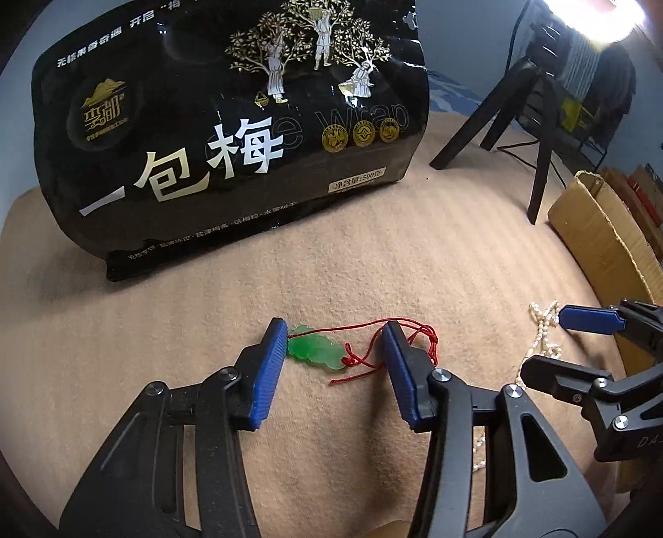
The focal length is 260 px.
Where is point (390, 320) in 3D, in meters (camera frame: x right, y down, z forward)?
(0.031, 0.031, 0.128)

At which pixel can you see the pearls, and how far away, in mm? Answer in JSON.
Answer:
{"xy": [542, 327], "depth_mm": 129}

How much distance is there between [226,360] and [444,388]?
95mm

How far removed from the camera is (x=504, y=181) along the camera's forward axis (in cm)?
23.1

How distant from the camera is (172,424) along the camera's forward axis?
0.184 ft

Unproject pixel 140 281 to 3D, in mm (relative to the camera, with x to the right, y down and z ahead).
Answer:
(-118, 12, 125)

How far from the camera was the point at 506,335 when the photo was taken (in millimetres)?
126

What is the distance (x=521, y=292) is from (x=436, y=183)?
0.382ft

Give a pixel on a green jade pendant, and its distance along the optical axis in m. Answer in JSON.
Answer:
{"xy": [315, 349], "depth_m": 0.116}

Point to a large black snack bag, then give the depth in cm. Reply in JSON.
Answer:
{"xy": [224, 137], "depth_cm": 10.3}

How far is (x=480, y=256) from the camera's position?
0.524ft

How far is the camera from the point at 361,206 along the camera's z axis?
0.176 meters

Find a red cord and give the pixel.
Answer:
(350, 361)

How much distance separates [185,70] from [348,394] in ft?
0.549

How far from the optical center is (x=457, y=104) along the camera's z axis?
0.407m

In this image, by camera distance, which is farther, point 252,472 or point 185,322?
point 185,322

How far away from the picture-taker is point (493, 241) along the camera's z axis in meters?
0.171

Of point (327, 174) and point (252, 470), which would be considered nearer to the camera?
point (252, 470)

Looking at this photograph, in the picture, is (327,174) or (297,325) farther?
(327,174)

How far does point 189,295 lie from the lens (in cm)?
12.5

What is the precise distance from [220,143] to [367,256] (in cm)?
10.2
